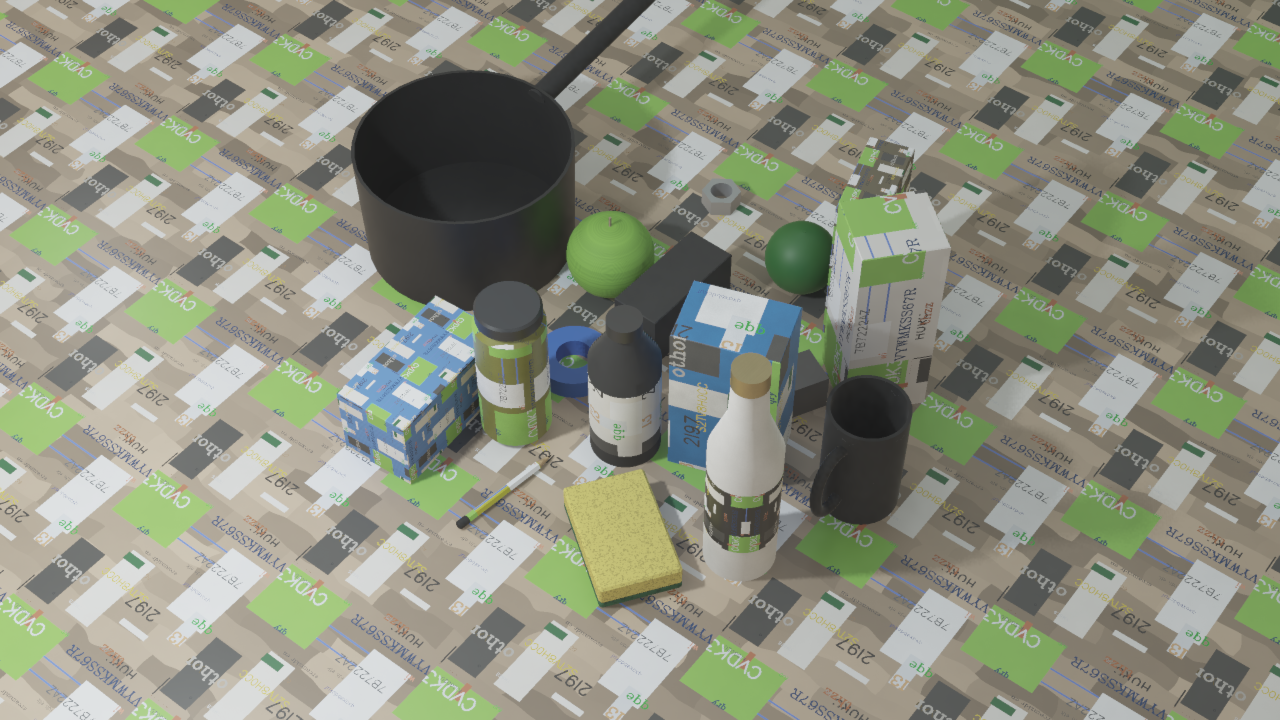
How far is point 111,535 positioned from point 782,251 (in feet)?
2.050

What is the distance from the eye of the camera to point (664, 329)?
5.522ft

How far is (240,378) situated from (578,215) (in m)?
0.355

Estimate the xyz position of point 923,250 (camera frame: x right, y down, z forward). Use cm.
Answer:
(22.4, -8.7, 152.8)

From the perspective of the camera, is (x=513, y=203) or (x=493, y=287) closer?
(x=493, y=287)

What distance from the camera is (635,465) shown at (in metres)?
1.633

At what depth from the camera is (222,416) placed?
5.477 ft

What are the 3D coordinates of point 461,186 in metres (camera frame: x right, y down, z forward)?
(-0.171, -0.166, 1.847)

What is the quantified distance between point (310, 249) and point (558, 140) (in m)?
0.253

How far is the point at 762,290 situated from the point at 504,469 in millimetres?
306

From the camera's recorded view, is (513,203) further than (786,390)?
Yes

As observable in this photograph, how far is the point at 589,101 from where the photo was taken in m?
1.932

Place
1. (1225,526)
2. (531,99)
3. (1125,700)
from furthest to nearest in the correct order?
1. (531,99)
2. (1225,526)
3. (1125,700)

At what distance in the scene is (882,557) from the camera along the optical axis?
1573 mm

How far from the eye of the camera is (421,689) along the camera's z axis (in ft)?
4.899

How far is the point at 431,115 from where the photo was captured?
1.815m

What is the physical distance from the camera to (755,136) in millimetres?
1898
